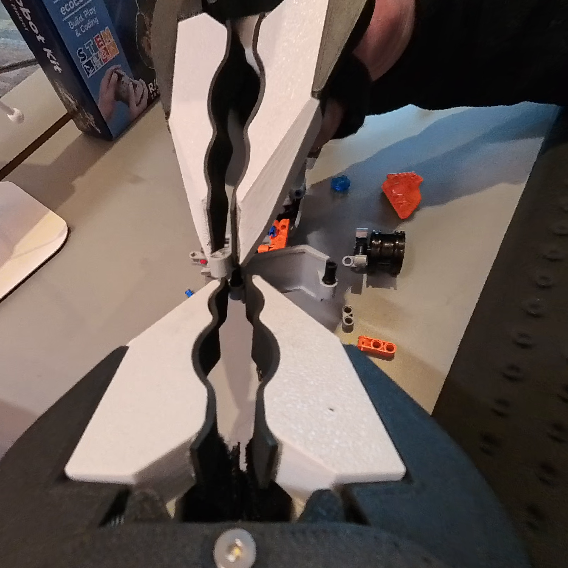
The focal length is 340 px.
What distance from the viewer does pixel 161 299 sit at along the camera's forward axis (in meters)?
0.266

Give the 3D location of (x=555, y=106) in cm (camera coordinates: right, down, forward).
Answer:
(22.9, -14.9, 34.6)

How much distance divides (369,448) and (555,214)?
0.255 meters

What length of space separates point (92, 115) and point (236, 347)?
1.049 ft

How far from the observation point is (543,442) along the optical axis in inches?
6.98

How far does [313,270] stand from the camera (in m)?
0.168

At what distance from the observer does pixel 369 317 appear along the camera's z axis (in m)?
0.244

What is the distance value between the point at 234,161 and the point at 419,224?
17.3cm

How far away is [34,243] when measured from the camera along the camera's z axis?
309mm

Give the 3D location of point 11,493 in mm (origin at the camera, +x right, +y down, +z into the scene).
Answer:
(-48, 37, 51)

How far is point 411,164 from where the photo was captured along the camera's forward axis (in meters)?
0.323

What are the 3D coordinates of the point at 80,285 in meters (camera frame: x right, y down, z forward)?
(-0.181, 0.002, 0.280)

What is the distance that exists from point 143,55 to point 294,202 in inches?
11.38

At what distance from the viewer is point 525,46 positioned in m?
0.249

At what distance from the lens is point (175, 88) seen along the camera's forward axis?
146 millimetres

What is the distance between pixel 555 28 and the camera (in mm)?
246

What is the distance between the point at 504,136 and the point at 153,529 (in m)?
0.383
